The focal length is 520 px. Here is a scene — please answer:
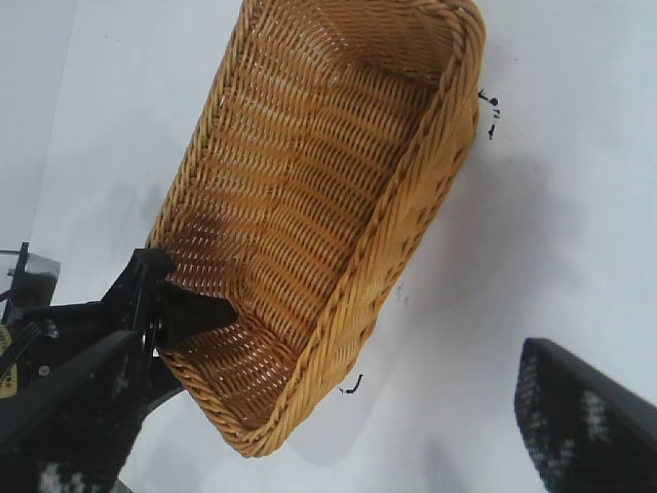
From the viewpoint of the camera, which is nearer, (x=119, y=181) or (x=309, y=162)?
(x=309, y=162)

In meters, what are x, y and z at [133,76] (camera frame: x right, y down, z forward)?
(-0.222, -0.177, 0.585)

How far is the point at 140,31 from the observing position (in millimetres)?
586

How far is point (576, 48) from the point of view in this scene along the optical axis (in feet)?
0.997

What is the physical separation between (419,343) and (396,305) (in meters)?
0.030

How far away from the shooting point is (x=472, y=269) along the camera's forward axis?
331 mm

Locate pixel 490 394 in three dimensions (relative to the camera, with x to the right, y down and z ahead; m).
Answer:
(0.094, 0.096, 0.317)

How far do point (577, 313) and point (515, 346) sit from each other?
0.131 ft

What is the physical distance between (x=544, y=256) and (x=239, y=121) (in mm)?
229

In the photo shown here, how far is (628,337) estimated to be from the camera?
0.275 metres

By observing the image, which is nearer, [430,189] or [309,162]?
[430,189]

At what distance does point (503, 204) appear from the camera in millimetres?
322

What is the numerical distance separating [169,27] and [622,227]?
0.473 meters

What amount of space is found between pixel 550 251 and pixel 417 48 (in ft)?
0.483

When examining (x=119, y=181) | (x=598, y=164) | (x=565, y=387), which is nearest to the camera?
(x=565, y=387)

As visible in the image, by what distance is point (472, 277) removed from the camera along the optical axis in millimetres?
330

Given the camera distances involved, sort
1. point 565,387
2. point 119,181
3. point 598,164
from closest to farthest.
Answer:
point 565,387 → point 598,164 → point 119,181

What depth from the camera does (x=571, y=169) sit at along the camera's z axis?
30.1cm

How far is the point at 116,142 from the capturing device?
0.596 meters

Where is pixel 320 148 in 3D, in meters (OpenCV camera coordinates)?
(-0.010, -0.069, 0.413)

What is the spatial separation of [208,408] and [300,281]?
119 mm

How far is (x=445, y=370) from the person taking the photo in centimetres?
33.6

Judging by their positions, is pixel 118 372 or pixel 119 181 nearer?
pixel 118 372
